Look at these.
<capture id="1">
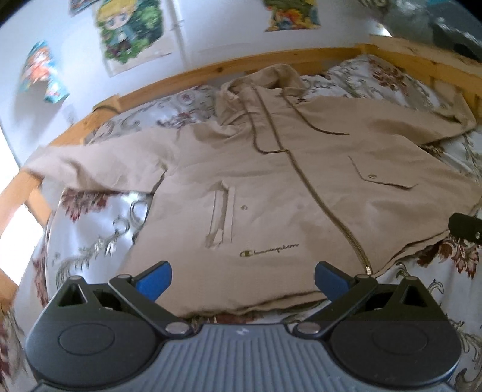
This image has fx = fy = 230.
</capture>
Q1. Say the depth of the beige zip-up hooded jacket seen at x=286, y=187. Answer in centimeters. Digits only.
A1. 37.3

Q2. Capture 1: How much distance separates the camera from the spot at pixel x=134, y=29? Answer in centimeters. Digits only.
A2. 56.9

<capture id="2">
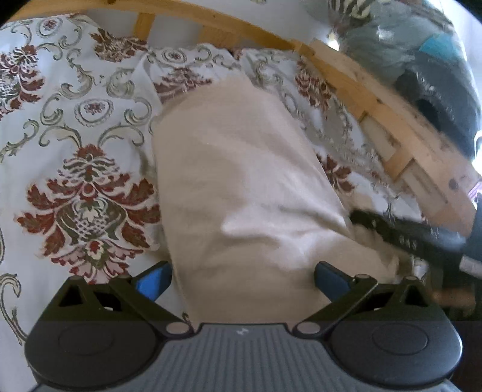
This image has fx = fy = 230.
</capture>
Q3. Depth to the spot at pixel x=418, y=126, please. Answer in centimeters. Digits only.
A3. 42.9

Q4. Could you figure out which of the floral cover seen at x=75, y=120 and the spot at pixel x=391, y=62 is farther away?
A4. spot at pixel x=391, y=62

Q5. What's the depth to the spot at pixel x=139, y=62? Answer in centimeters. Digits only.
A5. 37.5

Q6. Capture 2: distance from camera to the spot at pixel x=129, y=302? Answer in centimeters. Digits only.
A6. 7.1

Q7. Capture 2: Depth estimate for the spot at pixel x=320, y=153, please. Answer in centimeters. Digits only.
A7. 42.8

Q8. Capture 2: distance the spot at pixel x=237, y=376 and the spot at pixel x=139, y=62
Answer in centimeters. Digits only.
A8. 54.0

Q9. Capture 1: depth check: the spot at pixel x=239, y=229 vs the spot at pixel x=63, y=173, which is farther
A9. spot at pixel x=63, y=173

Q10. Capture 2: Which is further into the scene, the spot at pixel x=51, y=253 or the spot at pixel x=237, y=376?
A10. spot at pixel x=51, y=253

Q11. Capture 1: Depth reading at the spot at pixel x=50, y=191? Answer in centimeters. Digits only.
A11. 37.2

